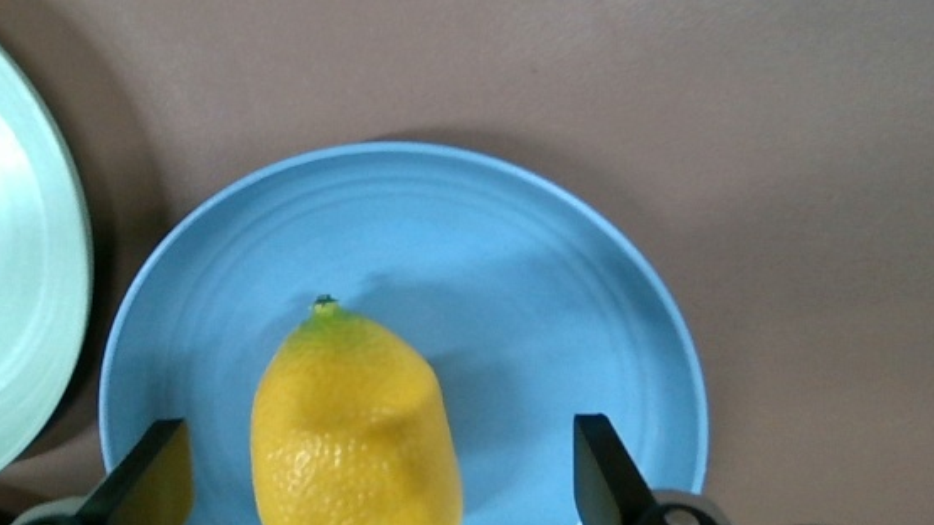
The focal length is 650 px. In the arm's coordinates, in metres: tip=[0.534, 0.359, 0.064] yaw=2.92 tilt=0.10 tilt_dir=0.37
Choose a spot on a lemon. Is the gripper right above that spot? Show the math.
Lemon: pixel (352, 458)
Spot straight below the gripper: (394, 382)
Gap right in the picture ~ -0.010 m
Gap up in the picture ~ -0.015 m
Picture right, in the arm's axes = (cos(yaw), sin(yaw)) = (cos(2.92), sin(2.92)) = (-0.976, 0.220)
Picture up, in the arm's axes = (-sin(yaw), cos(yaw)) = (-0.220, -0.976)
Move = gap right * picture right + gap up * picture up = -0.010 * (-0.976, 0.220) + (-0.015) * (-0.220, -0.976) = (0.013, 0.012) m
Goal = tip + move = (0.534, 0.359) + (0.013, 0.012) = (0.547, 0.371) m
Length of the move = sqrt(0.013**2 + 0.012**2) = 0.018 m
Lined up (within 0.02 m)? 0.018 < 0.02, so yes
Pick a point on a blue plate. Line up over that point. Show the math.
Blue plate: pixel (541, 318)
Spot straight below the gripper: (394, 382)
Gap right in the picture ~ 0.045 m
Gap up in the picture ~ 0.007 m
Picture right, in the arm's axes = (cos(yaw), sin(yaw)) = (cos(2.92), sin(2.92)) = (-0.976, 0.220)
Picture up, in the arm's axes = (-sin(yaw), cos(yaw)) = (-0.220, -0.976)
Move = gap right * picture right + gap up * picture up = 0.045 * (-0.976, 0.220) + 0.007 * (-0.220, -0.976) = (-0.045, 0.003) m
Goal = tip + move = (0.534, 0.359) + (-0.045, 0.003) = (0.489, 0.362) m
Length of the move = sqrt((-0.045)**2 + 0.003**2) = 0.045 m
Lined up before moving (within 0.02 m)? 0.045 >= 0.02, so no
